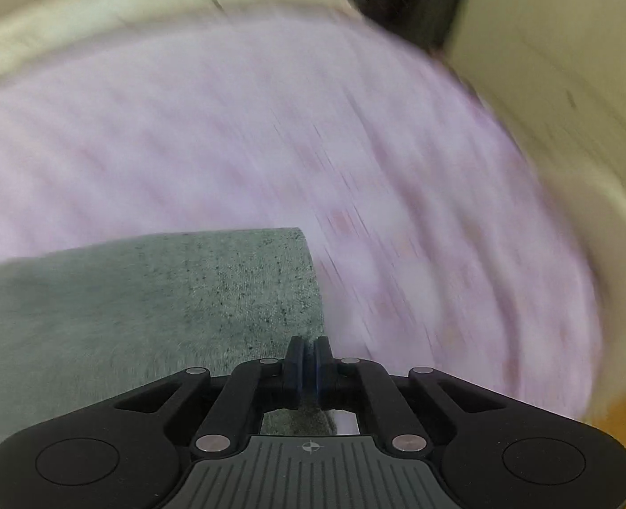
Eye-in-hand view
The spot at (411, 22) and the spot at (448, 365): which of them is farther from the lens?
spot at (411, 22)

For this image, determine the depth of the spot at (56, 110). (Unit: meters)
0.310

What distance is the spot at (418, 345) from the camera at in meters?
0.207

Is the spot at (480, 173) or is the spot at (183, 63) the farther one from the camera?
spot at (183, 63)

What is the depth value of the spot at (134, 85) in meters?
0.348

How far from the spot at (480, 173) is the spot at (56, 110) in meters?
0.540

